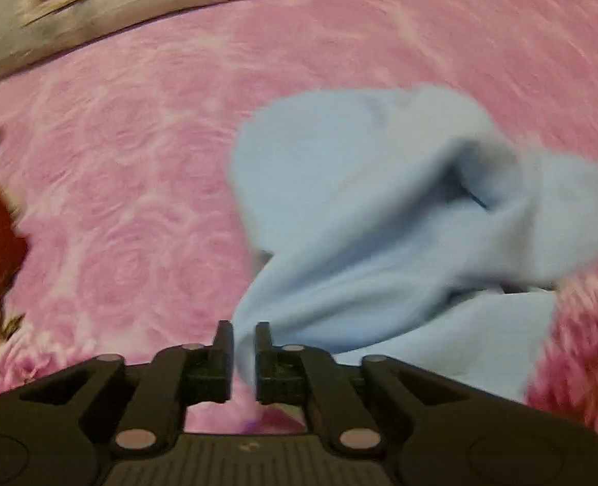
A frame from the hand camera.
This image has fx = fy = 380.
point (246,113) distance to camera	46.7 centimeters
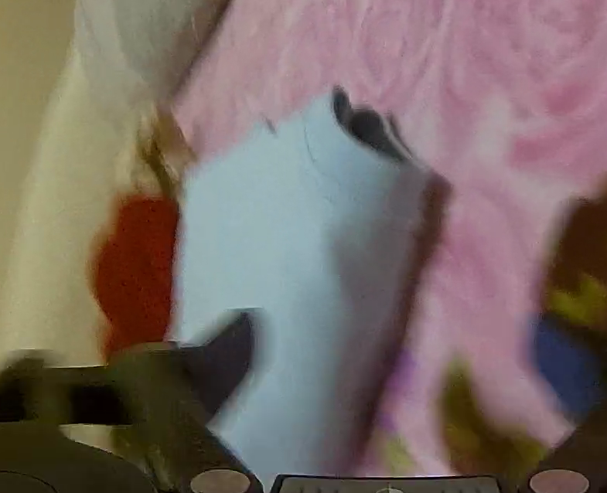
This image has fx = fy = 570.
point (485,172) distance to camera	19.1 centimeters
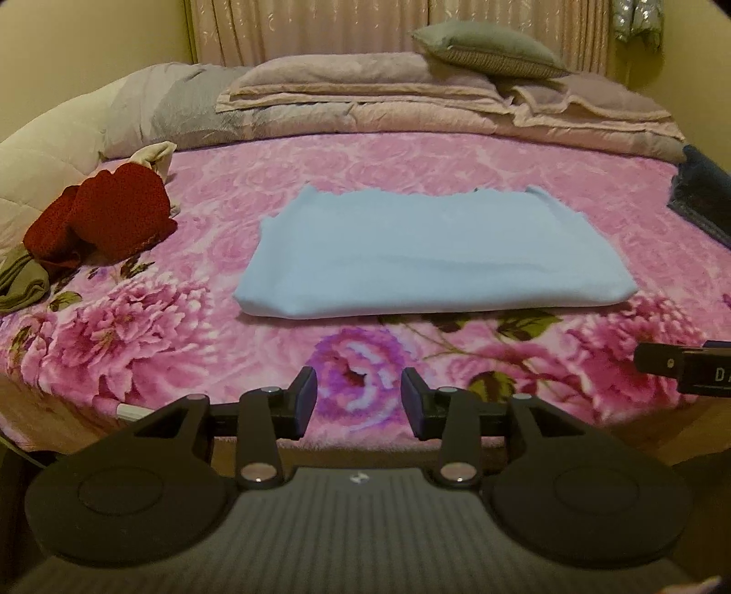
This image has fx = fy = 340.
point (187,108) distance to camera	75.7 centimeters
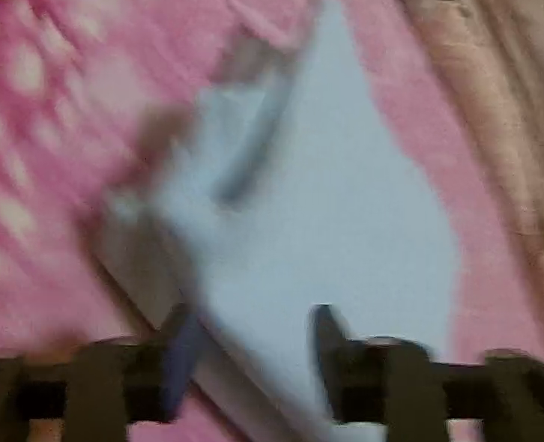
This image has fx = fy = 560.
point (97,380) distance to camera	8.4 centimeters
